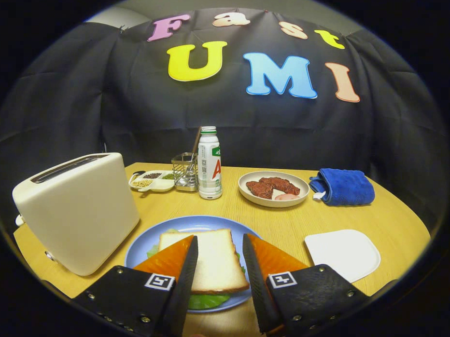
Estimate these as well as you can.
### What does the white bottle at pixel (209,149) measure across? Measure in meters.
0.057 meters

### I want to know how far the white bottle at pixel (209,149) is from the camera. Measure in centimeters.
36.6 centimeters

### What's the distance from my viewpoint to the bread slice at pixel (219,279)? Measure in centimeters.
11.2 centimeters

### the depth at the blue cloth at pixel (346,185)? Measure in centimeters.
35.3 centimeters

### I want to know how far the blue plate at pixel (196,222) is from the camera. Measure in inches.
11.6 inches

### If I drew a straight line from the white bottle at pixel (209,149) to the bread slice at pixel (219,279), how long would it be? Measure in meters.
0.310 meters

